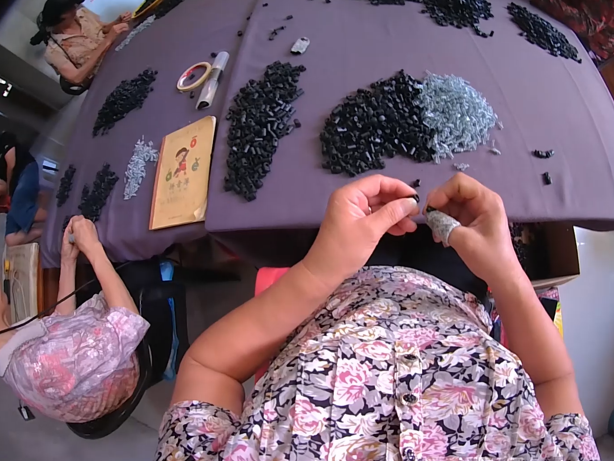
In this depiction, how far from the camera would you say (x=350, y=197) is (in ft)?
0.853

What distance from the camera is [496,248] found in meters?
0.213

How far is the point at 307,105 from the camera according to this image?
438 mm

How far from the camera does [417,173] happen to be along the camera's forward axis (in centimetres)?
36.6

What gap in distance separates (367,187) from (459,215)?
0.361 ft

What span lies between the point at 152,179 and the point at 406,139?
1.654 feet

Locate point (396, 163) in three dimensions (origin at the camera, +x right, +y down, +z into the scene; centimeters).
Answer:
(12.8, -9.9, 37.9)

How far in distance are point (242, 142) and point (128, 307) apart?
0.403 metres

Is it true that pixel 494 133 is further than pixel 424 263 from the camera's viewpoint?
No

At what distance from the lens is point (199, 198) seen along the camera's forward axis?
0.464m

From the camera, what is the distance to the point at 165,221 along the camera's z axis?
480mm

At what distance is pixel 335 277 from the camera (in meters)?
0.261

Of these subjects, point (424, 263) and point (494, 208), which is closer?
point (494, 208)

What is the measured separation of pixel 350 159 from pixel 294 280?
0.207m

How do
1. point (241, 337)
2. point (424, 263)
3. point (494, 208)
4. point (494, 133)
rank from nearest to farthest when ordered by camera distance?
point (494, 208) < point (241, 337) < point (494, 133) < point (424, 263)

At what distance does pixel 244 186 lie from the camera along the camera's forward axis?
1.390 ft

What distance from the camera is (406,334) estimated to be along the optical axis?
0.239 metres

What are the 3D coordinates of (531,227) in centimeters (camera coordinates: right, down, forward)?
(81.1, -3.3, 75.8)

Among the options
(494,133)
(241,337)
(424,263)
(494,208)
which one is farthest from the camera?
(424,263)

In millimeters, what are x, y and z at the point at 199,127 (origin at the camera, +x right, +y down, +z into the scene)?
(-223, -210, 502)

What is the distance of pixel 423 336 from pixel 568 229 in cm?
82.4

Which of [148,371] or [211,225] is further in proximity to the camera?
[148,371]

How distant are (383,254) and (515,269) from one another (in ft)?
0.997
